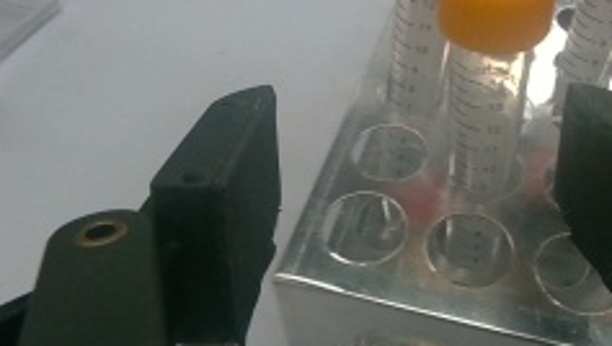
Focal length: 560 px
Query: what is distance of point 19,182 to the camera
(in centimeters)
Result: about 24.3 cm
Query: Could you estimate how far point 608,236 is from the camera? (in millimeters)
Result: about 82 mm
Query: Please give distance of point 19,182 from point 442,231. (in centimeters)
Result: about 18.8 cm
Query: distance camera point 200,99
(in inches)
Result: about 10.5 in
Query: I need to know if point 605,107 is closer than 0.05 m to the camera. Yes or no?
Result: no
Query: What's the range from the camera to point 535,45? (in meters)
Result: about 0.090 m
